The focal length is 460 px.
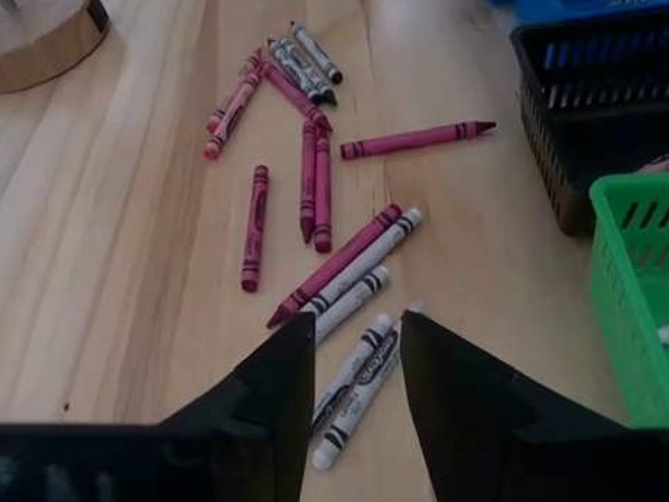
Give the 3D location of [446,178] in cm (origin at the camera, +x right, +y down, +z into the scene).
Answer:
(6.2, -4.1, 26.1)

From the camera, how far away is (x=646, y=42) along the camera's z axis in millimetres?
245

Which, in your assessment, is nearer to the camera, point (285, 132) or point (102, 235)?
point (102, 235)

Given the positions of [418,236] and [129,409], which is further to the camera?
[418,236]

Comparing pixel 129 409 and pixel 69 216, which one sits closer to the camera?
pixel 129 409

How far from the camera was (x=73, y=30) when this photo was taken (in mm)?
374

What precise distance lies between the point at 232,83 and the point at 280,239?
154 millimetres

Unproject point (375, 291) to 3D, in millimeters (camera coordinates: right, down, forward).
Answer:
(19, 19, 222)

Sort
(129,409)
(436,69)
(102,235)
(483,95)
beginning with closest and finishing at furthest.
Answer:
(129,409)
(102,235)
(483,95)
(436,69)

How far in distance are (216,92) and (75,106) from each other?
11.6cm

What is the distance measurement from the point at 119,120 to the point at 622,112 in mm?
329

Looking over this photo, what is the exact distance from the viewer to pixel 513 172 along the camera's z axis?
0.258 meters

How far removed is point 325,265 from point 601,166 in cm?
15.7

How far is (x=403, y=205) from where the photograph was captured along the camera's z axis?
254 millimetres

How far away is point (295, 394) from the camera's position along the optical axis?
0.069 meters

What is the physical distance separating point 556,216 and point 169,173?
0.227 meters

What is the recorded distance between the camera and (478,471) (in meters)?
0.068

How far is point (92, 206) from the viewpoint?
0.285 metres

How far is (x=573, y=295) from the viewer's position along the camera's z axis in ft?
0.695

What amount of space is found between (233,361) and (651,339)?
162mm

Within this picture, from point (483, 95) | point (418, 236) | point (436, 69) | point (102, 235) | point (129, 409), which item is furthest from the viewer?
point (436, 69)

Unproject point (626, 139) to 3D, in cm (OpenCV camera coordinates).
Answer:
(16.1, -6.1, 25.8)

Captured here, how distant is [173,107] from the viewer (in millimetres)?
332
